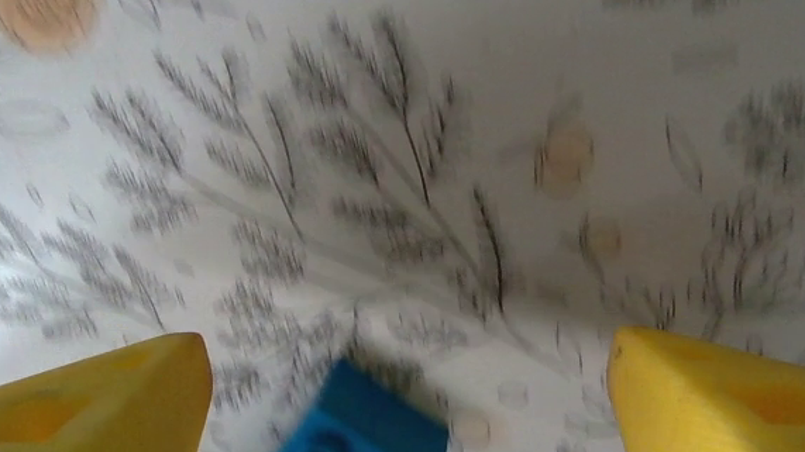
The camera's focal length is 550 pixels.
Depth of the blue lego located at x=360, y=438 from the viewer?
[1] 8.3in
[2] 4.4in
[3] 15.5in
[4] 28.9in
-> [2]
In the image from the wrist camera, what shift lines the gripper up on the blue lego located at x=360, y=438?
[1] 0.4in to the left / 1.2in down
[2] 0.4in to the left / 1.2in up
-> [1]
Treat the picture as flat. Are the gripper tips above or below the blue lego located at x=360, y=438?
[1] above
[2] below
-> [1]
